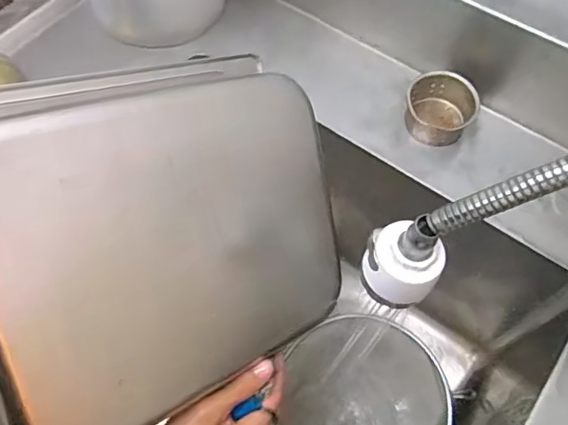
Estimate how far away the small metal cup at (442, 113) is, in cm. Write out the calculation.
Endpoints: (406, 105), (480, 105)
True size ~ 7.8 cm
Apparent size = 480 - 406 = 74 px
Focal length ~ 510 px
Depth = focal length * true size / apparent size = 510 * 7.8 / 74 = 53.8 cm
